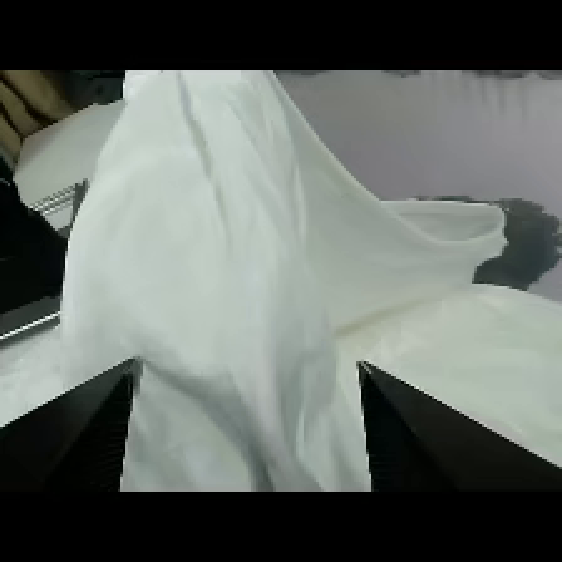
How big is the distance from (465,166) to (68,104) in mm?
911

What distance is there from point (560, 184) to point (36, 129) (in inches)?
40.03

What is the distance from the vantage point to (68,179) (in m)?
0.97

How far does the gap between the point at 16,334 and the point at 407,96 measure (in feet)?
1.86

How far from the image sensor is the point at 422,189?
0.59 metres

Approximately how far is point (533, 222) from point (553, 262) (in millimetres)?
51

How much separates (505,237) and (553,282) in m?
0.07

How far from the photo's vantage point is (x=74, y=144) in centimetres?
106.2

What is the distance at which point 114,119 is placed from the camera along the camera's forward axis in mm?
1062

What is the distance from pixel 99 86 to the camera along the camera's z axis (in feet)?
3.75

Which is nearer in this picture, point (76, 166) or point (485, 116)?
point (485, 116)

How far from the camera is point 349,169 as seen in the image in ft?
2.17

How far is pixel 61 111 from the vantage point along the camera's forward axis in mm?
1193

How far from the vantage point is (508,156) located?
1.854 feet

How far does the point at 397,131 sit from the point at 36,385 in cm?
50.6

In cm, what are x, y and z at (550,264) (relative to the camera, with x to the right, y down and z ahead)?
(24.6, -3.8, 46.4)

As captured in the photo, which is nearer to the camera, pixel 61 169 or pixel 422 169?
pixel 422 169

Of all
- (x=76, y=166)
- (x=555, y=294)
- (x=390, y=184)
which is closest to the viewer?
(x=555, y=294)

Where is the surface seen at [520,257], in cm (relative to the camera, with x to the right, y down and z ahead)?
(23.1, -4.6, 48.1)

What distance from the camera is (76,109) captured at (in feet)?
3.90

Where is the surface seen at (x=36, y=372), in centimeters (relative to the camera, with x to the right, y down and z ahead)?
(-23.8, 7.0, 66.2)

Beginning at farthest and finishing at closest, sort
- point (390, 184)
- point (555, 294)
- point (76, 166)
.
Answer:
point (76, 166) → point (390, 184) → point (555, 294)

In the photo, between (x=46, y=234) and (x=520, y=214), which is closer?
(x=520, y=214)
